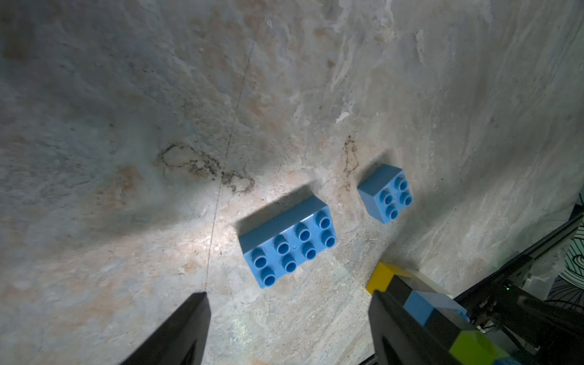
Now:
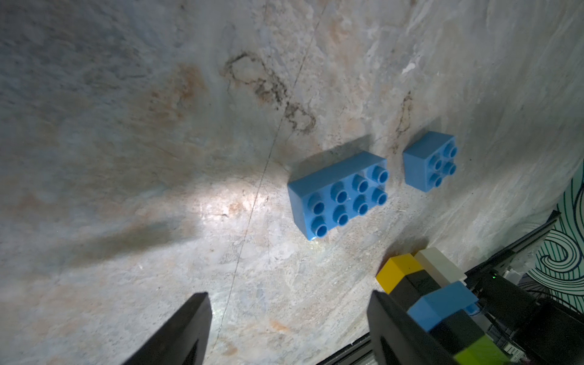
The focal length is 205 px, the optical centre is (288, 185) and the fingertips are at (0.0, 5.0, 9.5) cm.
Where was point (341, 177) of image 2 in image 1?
[283, 229]
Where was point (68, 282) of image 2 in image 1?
[49, 348]
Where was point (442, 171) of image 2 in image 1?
[399, 202]
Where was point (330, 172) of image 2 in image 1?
[276, 223]
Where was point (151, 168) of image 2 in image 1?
[106, 248]
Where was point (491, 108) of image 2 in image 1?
[452, 128]
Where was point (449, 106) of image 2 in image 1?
[399, 138]
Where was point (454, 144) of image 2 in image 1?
[404, 177]
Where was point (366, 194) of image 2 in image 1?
[313, 239]
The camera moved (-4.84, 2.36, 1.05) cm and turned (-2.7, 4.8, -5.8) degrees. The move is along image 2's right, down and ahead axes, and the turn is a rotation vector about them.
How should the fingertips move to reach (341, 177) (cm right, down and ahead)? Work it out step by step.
Match in image 1: (283, 229)
Lens distortion: small
Without the rotation = (283, 229) rotated by (2.7, -4.8, 5.8) degrees = (262, 218)
Parallax in x = 262 - 341 = -79 px
Pixels from centre = 262 - 288 = -26 px
Depth = (focal length · move right - pixels from centre · move ahead) / parallax = (205 · (-4.84) - (-26) · 1.05) / (-79) = (-992.2 - (-27.3)) / (-79) = -964.9 / (-79) = 12.2 cm
Right of the camera = (x - centre x) · depth / focal length = (341 - 288) · 12.2 / 205 = 3.2 cm
Down from the camera = (y - centre y) · depth / focal length = (177 - 185) · 12.2 / 205 = -0.5 cm
Offset = (right, down, depth) - fingertips = (3.2, -0.5, 12.2) - (0.0, 5.0, 9.5) = (3.2, -5.5, 2.7) cm
Between the fingers? no
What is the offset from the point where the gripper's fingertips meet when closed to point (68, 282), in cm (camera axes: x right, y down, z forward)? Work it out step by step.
Match in image 1: (49, 348)
Lens distortion: small
Without the rotation = (49, 348) rotated by (2.7, -4.8, 5.8) degrees = (-3, 323)
Parallax in x = -3 - 68 = -71 px
Pixels from centre = -3 - 288 = -291 px
Depth = (focal length · move right - pixels from centre · move ahead) / parallax = (205 · (-4.84) - (-291) · 1.05) / (-71) = (-992.2 - (-305.55)) / (-71) = -686.65 / (-71) = 9.7 cm
Right of the camera ≈ -10.4 cm
Down from the camera ≈ 4.3 cm
Offset = (right, down, depth) - fingertips = (-10.4, 4.3, 9.7) - (0.0, 5.0, 9.5) = (-10.4, -0.7, 0.2) cm
Between the fingers? no
